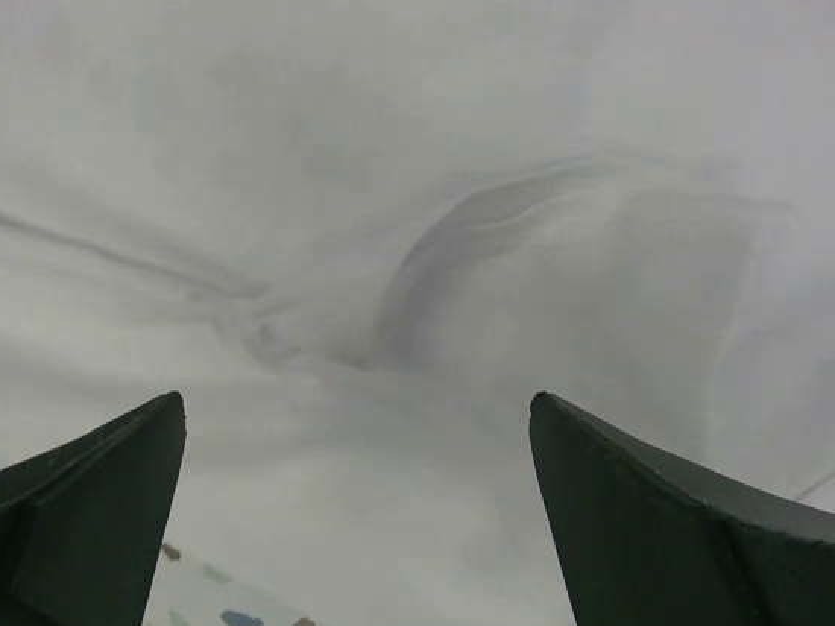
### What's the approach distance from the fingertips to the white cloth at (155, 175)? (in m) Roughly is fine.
0.10 m

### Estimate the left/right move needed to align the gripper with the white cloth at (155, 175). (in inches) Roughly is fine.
Left by 3 in

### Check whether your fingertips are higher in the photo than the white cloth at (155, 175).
No

